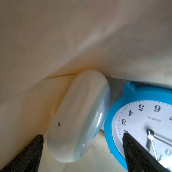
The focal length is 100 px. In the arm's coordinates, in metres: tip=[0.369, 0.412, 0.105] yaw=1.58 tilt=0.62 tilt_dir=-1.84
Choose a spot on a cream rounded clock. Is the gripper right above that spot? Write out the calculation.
Cream rounded clock: at (77, 120)
Spot straight below the gripper: (81, 141)
Offset right in the image ≈ -0.006 m
Offset up in the image ≈ 0.020 m
Image right, in the arm's axes = (cos(yaw), sin(yaw)) = (cos(1.58), sin(1.58)) = (-0.009, 1.000)
Image up, in the arm's axes = (-sin(yaw), cos(yaw)) = (-1.000, -0.009)
Move = offset right * image right + offset up * image up = -0.006 * (-0.009, 1.000) + 0.020 * (-1.000, -0.009) = (-0.020, -0.006) m
Target = tip + move = (0.369, 0.412) + (-0.020, -0.006) = (0.349, 0.406) m
Length of the move = sqrt((-0.020)^2 + (-0.006)^2) = 0.021 m
Lined up (within 0.02 m)? 0.021 >= 0.02, so no
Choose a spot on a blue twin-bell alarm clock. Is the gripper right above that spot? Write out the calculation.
Blue twin-bell alarm clock: at (159, 120)
Spot straight below the gripper: (81, 141)
Offset right in the image ≈ 0.061 m
Offset up in the image ≈ 0.011 m
Image right, in the arm's axes = (cos(yaw), sin(yaw)) = (cos(1.58), sin(1.58)) = (-0.009, 1.000)
Image up, in the arm's axes = (-sin(yaw), cos(yaw)) = (-1.000, -0.009)
Move = offset right * image right + offset up * image up = 0.061 * (-0.009, 1.000) + 0.011 * (-1.000, -0.009) = (-0.012, 0.061) m
Target = tip + move = (0.369, 0.412) + (-0.012, 0.061) = (0.357, 0.473) m
Length of the move = sqrt((-0.012)^2 + 0.061^2) = 0.062 m
Lined up (within 0.02 m)? 0.062 >= 0.02, so no
